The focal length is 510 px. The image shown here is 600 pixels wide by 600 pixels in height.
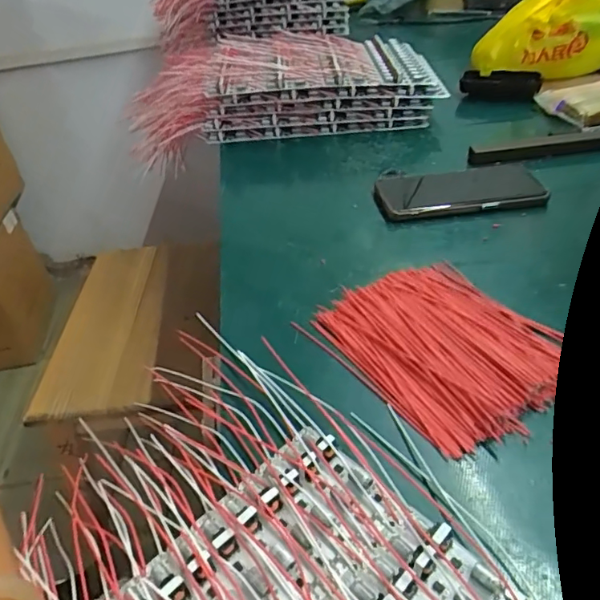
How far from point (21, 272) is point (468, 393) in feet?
4.638

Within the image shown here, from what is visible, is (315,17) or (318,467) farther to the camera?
(315,17)

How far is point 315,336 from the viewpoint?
38.0 centimetres

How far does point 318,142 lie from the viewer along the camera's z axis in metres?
0.671

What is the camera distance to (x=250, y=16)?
1016 millimetres

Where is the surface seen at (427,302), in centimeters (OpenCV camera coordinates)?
(9.6, 0.2, 38.3)

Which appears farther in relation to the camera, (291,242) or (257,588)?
(291,242)

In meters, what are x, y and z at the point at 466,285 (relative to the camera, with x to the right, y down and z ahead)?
(0.131, -0.012, 0.404)

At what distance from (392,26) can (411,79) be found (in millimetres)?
468

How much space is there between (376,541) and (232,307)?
20.4 cm

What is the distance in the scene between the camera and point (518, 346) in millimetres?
346

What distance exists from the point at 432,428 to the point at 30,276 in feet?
4.735

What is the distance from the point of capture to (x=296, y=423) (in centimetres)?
31.5

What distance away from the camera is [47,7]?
113.8 centimetres

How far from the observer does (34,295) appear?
146.3cm

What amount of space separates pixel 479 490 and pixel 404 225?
0.922 ft

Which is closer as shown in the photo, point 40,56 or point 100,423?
point 100,423

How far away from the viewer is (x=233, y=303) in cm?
40.4

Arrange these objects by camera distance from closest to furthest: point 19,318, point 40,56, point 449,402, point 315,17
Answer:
point 449,402
point 315,17
point 40,56
point 19,318

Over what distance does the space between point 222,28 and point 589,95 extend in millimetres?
728

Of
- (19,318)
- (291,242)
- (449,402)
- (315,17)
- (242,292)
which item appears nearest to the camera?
(449,402)

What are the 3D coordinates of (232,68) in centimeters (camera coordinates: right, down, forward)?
(-9.1, -30.9, 68.5)

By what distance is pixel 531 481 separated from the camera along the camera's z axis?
282 millimetres
